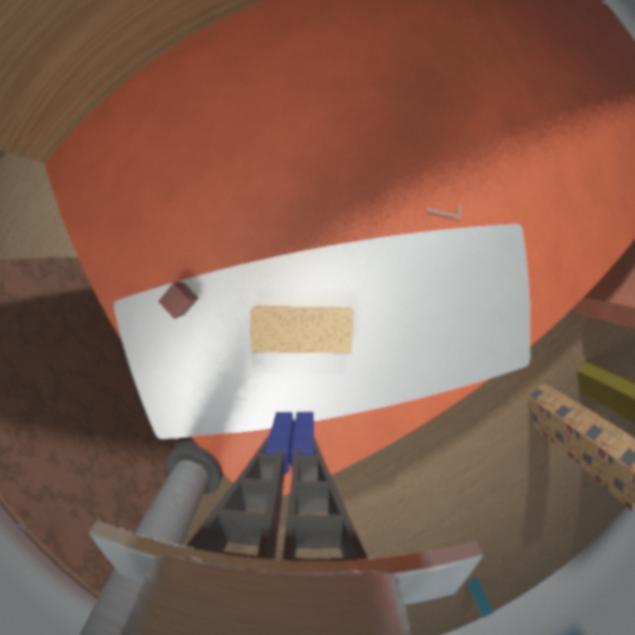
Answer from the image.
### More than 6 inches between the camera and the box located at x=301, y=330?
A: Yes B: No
A

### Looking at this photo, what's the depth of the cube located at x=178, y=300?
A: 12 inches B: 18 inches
A

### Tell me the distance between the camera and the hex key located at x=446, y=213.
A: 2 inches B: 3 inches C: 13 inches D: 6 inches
C

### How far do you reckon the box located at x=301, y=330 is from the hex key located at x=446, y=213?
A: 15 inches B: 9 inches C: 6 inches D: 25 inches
B

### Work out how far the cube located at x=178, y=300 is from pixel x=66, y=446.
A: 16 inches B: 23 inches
A

